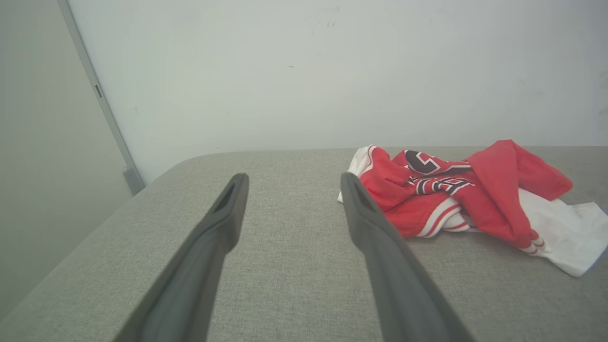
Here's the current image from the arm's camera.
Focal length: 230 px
Q1. How much distance separates the camera from the surface at (343, 45)? Reply in plain English.
A1. In this image, the depth of the surface at (343, 45) is roughly 586 mm.

Q2. Give the 3D distance separating the surface at (497, 167) and the surface at (514, 43). Reply in plain English.
A2. The distance separating the surface at (497, 167) and the surface at (514, 43) is roughly 504 mm.

Q3. am i right that the surface at (296, 60) is further from camera than the surface at (497, 167)
Return a boolean.
A3. True

Q4. If you stretched a string from the surface at (361, 296) straight to the surface at (296, 60), how long would it be? Reply in plain English.
A4. The estimated distance from the surface at (296, 60) to the surface at (361, 296) is 571 mm.

Q5. From where this photo was taken, how far away is the surface at (463, 112)? Reply in plain English.
A5. The surface at (463, 112) sits 626 mm from the camera.

Q6. how far away is the surface at (361, 296) from the camera in this shot
Reply in plain English.
A6. The surface at (361, 296) appears at a camera distance of 214 mm.

Q7. Can you tell if the surface at (248, 71) is more than 900 mm away from the camera? Return a boolean.
A7. False

Q8. I want to know how far the surface at (514, 43) is from the camera. Reply in plain English.
A8. The depth of the surface at (514, 43) is 537 mm.

